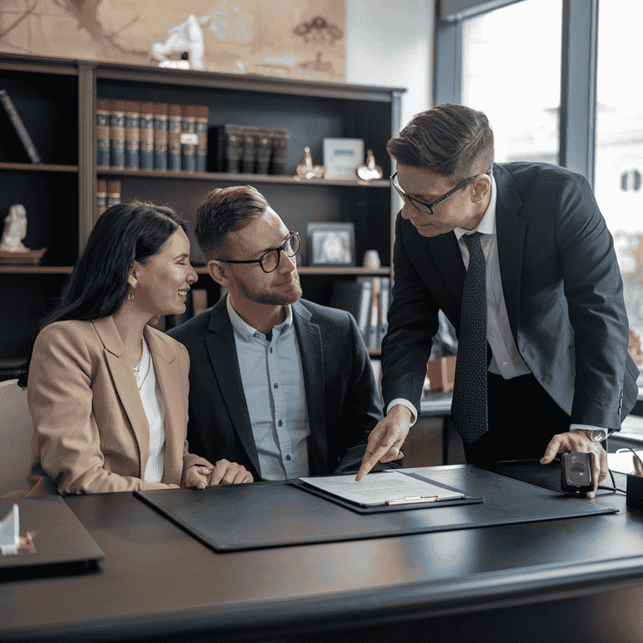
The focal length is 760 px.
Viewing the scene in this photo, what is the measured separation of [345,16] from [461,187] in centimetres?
253

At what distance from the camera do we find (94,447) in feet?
5.16

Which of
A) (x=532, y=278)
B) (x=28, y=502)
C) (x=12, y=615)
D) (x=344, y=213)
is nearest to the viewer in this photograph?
(x=12, y=615)

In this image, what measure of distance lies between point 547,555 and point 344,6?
3.47 m

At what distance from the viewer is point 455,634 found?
1025 millimetres

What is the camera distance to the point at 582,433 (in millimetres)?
1599

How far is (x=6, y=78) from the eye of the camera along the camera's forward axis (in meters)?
3.34

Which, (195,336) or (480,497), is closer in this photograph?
(480,497)

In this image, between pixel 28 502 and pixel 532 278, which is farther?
pixel 532 278

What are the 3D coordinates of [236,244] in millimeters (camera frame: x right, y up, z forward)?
(-218, 197, 1941)

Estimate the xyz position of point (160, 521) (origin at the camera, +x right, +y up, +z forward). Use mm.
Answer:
(-265, -329, 1243)

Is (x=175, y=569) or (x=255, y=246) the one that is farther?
(x=255, y=246)

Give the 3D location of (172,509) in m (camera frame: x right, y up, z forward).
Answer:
(-0.26, -0.33, 1.31)

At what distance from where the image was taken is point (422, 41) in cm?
414

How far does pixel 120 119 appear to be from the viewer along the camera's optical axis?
3350 mm

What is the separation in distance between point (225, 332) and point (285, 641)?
3.71 ft

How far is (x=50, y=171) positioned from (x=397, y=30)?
6.53ft

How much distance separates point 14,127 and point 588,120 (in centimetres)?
252

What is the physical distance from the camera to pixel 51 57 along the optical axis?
10.3 feet

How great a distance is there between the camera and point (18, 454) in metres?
1.73

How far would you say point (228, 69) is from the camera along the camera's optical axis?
3.71 m

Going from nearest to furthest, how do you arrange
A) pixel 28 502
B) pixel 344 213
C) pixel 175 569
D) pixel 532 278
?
pixel 175 569 < pixel 28 502 < pixel 532 278 < pixel 344 213

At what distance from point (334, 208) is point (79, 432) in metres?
2.71
